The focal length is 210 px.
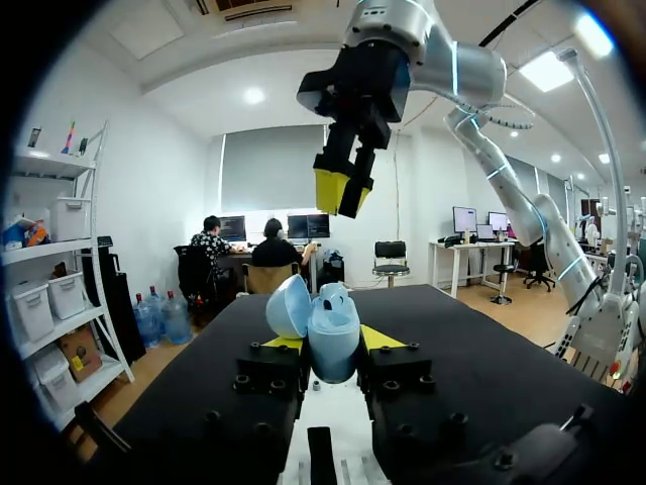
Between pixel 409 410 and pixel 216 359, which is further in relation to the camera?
pixel 216 359

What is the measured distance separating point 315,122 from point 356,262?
2.075m

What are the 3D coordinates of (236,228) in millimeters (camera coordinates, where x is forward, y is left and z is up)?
(2560, 1250, 233)

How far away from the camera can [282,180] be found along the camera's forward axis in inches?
107.21

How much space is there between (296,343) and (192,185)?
3059mm

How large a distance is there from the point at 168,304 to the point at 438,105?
11.927 feet

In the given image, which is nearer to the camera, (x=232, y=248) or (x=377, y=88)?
(x=377, y=88)

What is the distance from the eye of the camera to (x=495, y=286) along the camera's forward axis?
95.17 inches

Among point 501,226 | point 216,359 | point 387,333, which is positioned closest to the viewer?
point 216,359

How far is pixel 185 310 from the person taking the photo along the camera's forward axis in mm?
1499

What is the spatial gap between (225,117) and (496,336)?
124.77 inches

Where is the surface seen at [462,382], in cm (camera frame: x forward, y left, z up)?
(21.7, -18.7, -19.5)

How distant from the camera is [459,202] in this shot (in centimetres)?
272.2

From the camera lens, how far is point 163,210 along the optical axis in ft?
5.878

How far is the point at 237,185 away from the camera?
105.43 inches

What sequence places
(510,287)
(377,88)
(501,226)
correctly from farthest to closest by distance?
(501,226) → (510,287) → (377,88)

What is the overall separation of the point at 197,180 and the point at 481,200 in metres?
4.353

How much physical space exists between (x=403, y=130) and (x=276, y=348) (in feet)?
11.294

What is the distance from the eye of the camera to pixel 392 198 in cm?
284.3

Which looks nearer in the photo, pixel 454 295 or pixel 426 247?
pixel 454 295

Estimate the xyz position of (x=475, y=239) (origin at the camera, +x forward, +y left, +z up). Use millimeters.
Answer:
(2400, -1923, 92)

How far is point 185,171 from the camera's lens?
7.055 ft

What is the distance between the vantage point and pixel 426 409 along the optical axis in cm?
4.8
